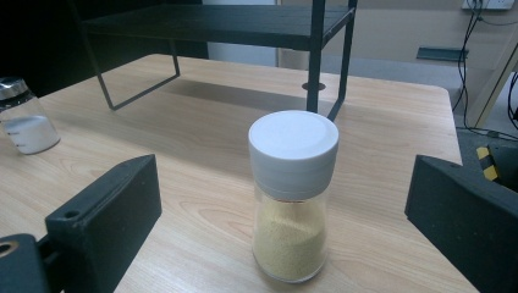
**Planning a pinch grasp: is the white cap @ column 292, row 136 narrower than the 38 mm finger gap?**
No

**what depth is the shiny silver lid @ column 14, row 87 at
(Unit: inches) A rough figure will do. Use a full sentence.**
The shiny silver lid @ column 14, row 87 lies at roughly 18 in from the camera.

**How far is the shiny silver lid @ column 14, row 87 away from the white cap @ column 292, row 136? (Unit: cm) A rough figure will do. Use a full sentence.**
A straight line from the shiny silver lid @ column 14, row 87 to the white cap @ column 292, row 136 would be 52 cm long.

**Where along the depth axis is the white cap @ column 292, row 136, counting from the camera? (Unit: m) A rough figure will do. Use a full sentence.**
Relative to the camera, the white cap @ column 292, row 136 sits at a depth of 0.23 m.

